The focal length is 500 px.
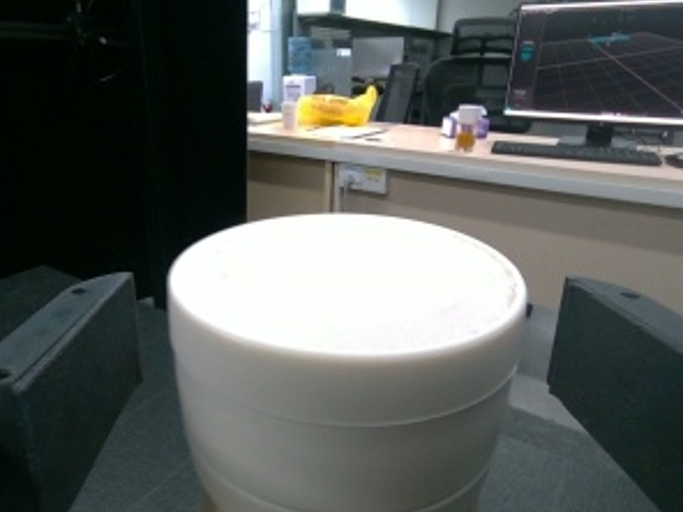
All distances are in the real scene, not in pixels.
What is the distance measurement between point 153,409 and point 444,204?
136.2 cm

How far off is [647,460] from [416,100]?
273.9cm

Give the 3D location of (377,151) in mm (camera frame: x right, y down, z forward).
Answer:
(107, -327, 1584)

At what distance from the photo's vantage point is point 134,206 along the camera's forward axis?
1.548 m

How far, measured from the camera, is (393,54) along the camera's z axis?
4.768 metres

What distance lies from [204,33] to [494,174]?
36.10 inches

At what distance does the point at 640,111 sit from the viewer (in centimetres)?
157.4

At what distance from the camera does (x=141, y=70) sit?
4.422 ft

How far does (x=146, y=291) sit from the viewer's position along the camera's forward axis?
5.348 feet

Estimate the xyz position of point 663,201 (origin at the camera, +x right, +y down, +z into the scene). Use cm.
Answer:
(75.7, -12.8, 125.2)

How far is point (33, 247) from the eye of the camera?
4.227 feet

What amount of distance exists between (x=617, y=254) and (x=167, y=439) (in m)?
1.362

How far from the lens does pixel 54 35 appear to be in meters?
1.188

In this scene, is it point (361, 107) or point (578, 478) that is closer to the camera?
point (578, 478)

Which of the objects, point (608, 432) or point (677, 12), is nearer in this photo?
point (608, 432)

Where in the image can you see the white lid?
(344, 367)

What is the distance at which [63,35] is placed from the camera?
1205mm

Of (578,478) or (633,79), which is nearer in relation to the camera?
(578,478)
